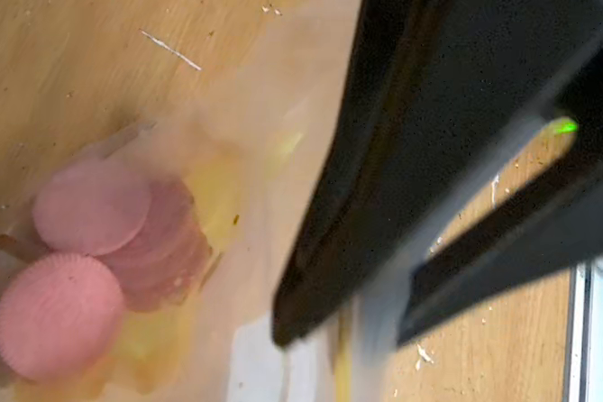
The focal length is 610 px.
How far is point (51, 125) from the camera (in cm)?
25.1
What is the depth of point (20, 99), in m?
0.25
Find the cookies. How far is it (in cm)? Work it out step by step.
Pixel: (77, 260)
Edges: (18, 275), (97, 359)
Size in pixels = √((97 - 18)² + (359 - 275)²) = 115 px
Actual size ≈ 4.1 cm
Distance = focal length · actual size / size in pixels = 610 · 4.1 / 115 = 21.7 cm
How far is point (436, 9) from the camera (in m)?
0.08
